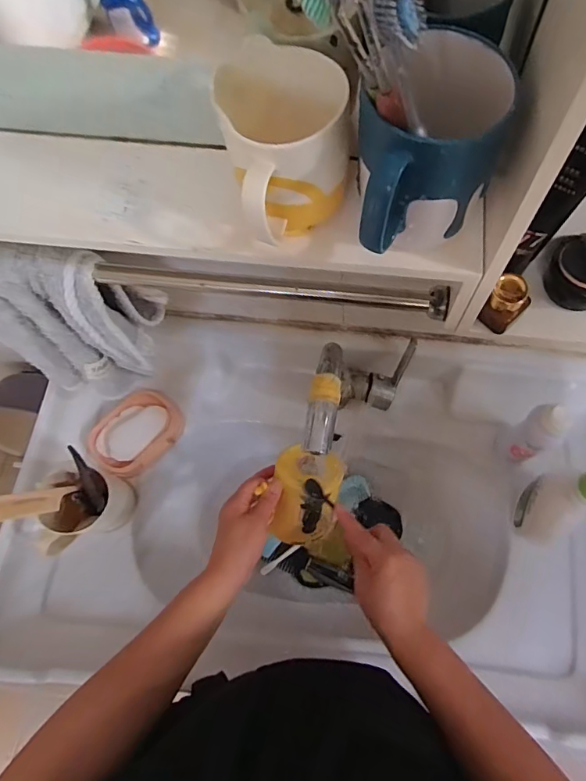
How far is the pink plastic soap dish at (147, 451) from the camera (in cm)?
67.0
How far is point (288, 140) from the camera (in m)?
0.267
